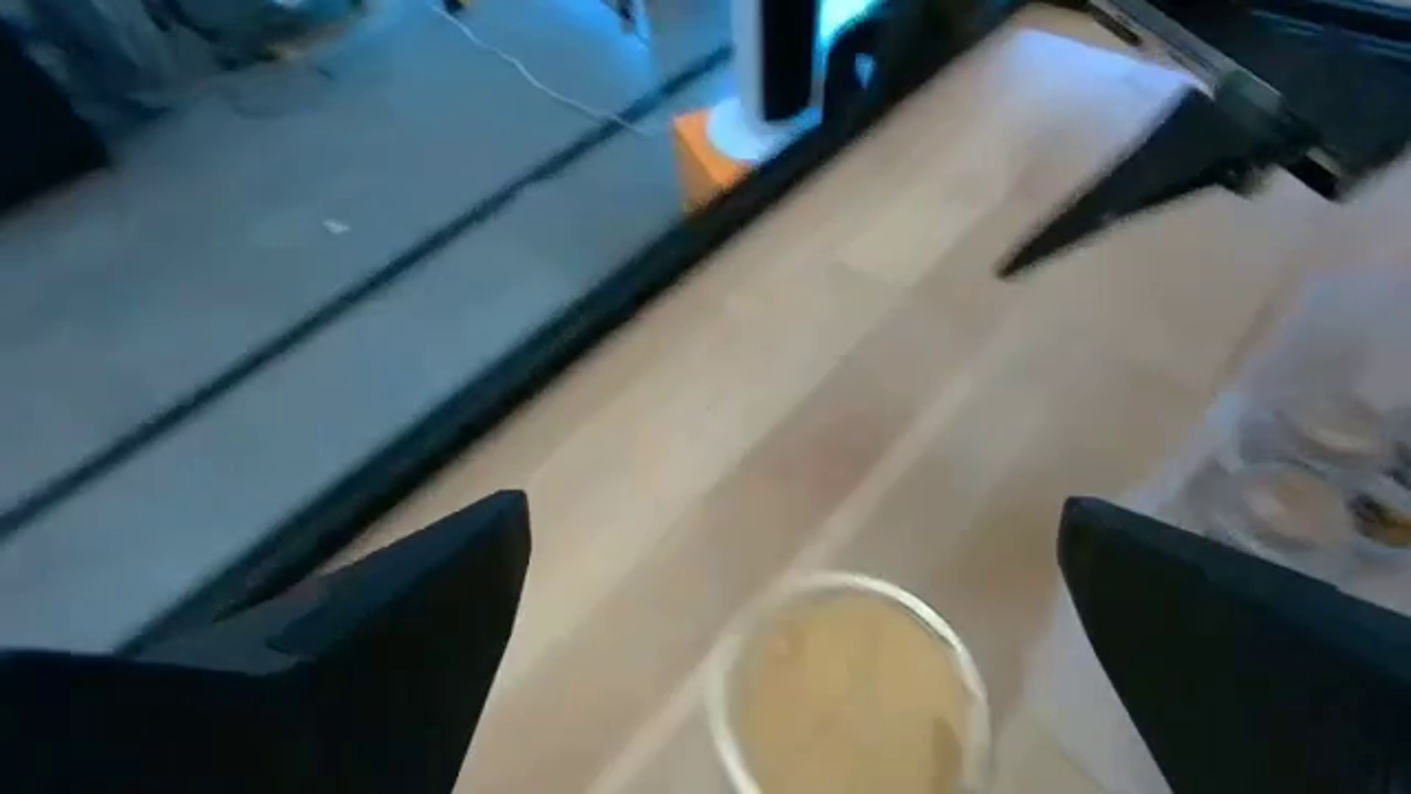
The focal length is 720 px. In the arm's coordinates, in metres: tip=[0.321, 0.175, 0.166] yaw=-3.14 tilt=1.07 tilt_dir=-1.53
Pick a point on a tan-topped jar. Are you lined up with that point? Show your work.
Tan-topped jar: at (849, 684)
Spot straight below the gripper: (780, 684)
Offset right in the image: about 0.016 m
Offset up in the image: about 0.000 m
Image right, in the arm's axes = (cos(yaw), sin(yaw)) = (cos(-3.14), sin(-3.14)) = (-1.000, -0.002)
Image up, in the arm's axes = (-sin(yaw), cos(yaw)) = (0.002, -1.000)
Move = offset right * image right + offset up * image up = 0.016 * (-1.000, -0.002) + 0.000 * (0.002, -1.000) = (-0.016, 0.000) m
Target = tip + move = (0.321, 0.175) + (-0.016, 0.000) = (0.305, 0.175) m
Distance to move = sqrt((-0.016)^2 + 0.000^2) = 0.016 m
Lined up (within 0.02 m)? 0.016 < 0.02, so yes
